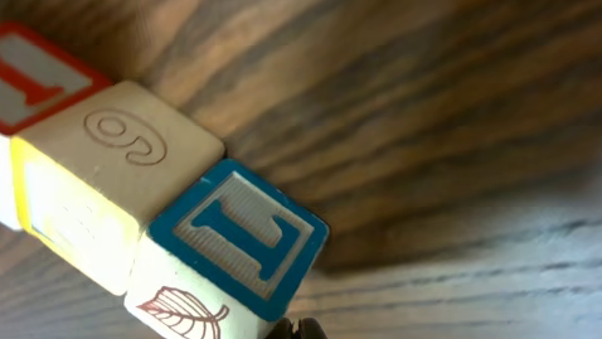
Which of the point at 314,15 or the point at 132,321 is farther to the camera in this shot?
the point at 132,321

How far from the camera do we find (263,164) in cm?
9.4

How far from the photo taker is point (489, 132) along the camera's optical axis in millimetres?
71

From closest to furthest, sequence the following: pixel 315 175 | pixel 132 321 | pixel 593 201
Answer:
pixel 593 201
pixel 315 175
pixel 132 321

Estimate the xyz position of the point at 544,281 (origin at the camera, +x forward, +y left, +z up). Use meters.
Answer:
(0.081, -0.048, -0.022)

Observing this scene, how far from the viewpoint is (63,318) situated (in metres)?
0.192

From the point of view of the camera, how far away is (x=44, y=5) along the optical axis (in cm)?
9.5

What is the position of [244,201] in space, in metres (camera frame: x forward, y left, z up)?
(0.089, 0.012, -0.007)

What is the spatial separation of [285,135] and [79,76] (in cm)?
5.0

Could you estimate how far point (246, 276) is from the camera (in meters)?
0.078

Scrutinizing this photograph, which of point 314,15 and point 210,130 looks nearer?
point 314,15

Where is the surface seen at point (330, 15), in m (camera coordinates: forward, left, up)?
(0.071, -0.005, 0.026)

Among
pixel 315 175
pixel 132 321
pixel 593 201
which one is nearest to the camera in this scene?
pixel 593 201

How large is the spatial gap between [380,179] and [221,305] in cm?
4.0

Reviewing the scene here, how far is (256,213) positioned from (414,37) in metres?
0.046

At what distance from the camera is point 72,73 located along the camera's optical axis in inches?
3.66

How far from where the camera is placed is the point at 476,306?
0.296ft

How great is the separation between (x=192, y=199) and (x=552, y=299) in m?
0.076

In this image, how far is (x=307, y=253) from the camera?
86 millimetres

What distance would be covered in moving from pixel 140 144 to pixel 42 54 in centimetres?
3.5

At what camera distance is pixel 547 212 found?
0.241 ft

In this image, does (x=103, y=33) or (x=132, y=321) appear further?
(x=132, y=321)
